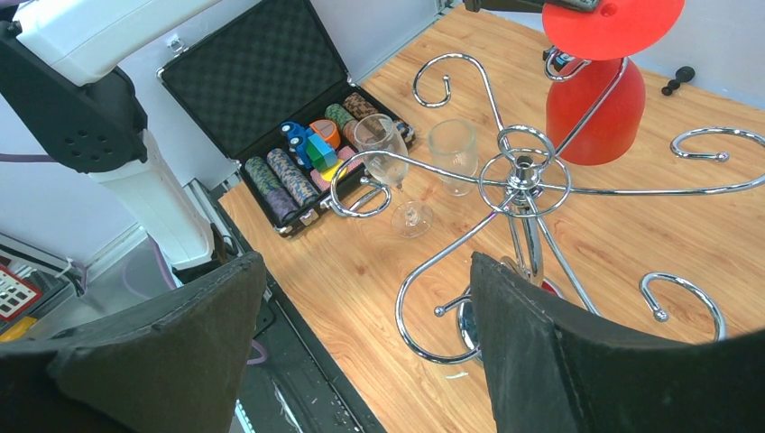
The side-to-side move that centers the gripper on the rack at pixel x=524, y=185 is 9.6cm to the right.
The along-axis distance from the fingertips to the rack works out to 8.6cm.
